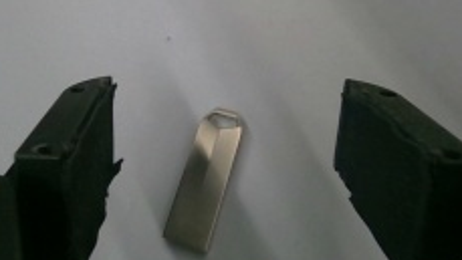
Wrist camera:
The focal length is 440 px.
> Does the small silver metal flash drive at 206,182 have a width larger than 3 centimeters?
no
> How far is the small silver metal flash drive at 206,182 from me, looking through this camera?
The depth is 11.8 centimeters.
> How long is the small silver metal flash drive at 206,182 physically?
Around 3.9 centimeters long.
